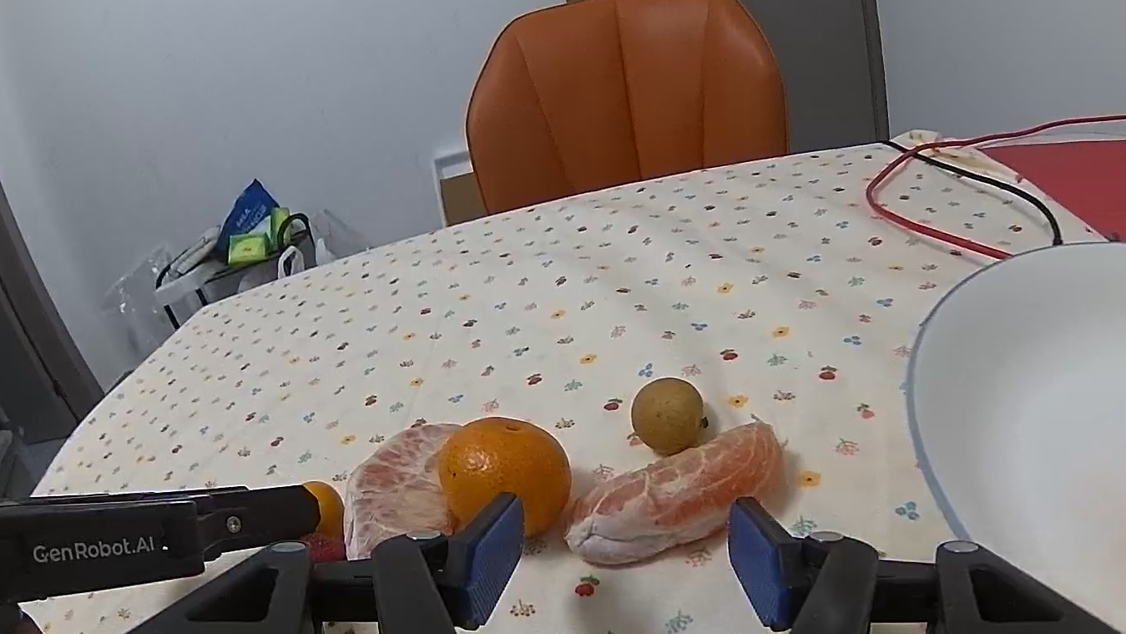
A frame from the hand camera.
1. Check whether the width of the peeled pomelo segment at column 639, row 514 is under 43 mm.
Yes
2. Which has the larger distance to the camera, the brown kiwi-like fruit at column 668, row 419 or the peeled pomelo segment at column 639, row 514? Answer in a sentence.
Seen from the camera, of the brown kiwi-like fruit at column 668, row 419 and the peeled pomelo segment at column 639, row 514 the further one is the brown kiwi-like fruit.
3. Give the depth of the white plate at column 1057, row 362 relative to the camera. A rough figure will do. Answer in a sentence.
The range from the camera to the white plate at column 1057, row 362 is 19 cm.
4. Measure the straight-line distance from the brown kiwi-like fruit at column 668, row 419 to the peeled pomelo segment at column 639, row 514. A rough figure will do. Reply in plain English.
Straight-line distance, the brown kiwi-like fruit at column 668, row 419 to the peeled pomelo segment at column 639, row 514: 5 cm.
